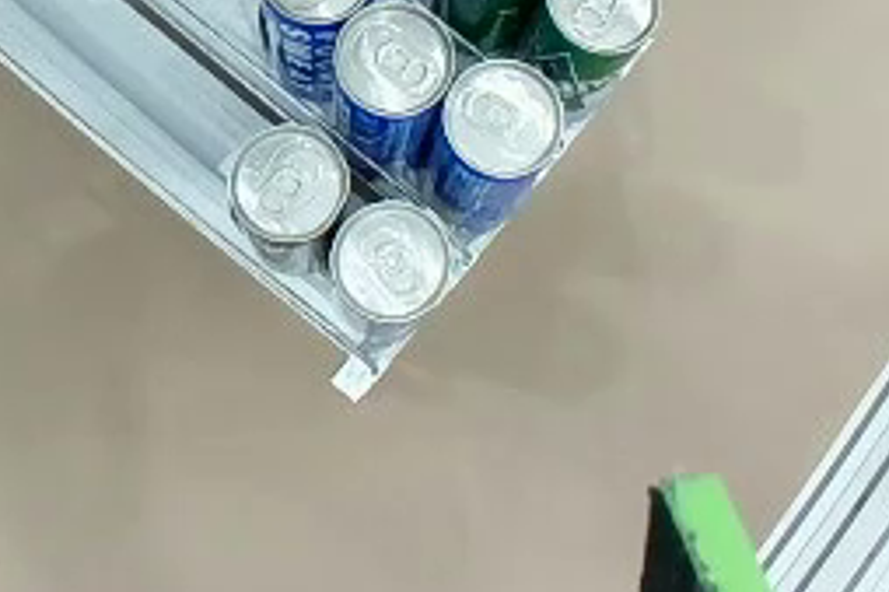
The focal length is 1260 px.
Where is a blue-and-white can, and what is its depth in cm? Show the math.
Position in the image: (397, 54)
Edge pixels: (337, 61), (440, 104)
Apparent size = sqrt((440 - 337)^2 + (104 - 61)^2) = 112 px
Physical size ≈ 4.7 cm
Depth = focal length * physical size / apparent size = 1260 * 4.7 / 112 = 52.9 cm
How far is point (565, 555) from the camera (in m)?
0.618
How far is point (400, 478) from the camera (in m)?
0.629
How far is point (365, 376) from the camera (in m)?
0.632
